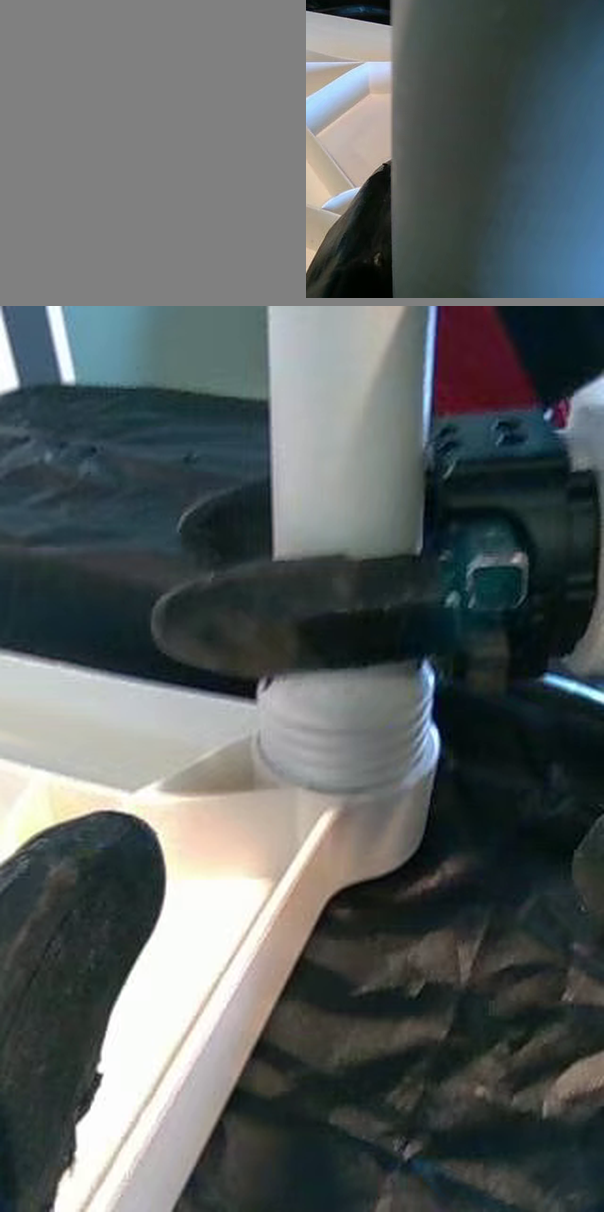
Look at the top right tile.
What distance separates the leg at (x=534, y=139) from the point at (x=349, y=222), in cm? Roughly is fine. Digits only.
4
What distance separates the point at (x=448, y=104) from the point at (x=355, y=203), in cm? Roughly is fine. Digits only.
4
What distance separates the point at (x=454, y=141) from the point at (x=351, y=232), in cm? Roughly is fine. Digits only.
3
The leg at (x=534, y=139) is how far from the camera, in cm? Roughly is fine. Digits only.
5
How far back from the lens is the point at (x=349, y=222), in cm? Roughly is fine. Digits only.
7
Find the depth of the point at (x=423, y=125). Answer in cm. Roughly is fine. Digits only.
5
